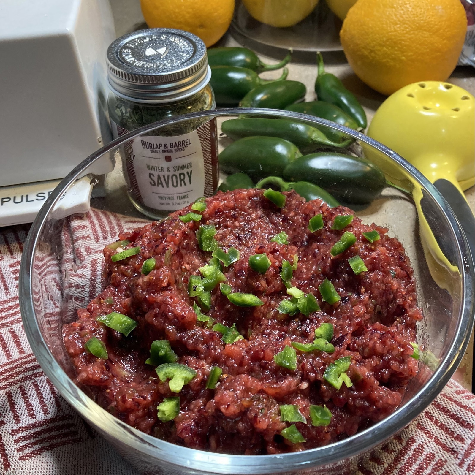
**Question:** Okay, and how long is the whole jalapeño pepper at (280, 131)? Use mm. Number only.
**Answer:** 71

**Question:** Okay, and how long is the spice jar at (155, 98)? Use mm. Number only.
**Answer:** 94

**Question:** How about the spice jar at (155, 98), does it exceed 30 millimeters across? True or false?
**Answer:** True.

**Question:** What is the distance between the spice jar label at (169, 170) and the cranberry salsa at (251, 325), measured point to point? Use mm. Number only.
**Answer:** 114

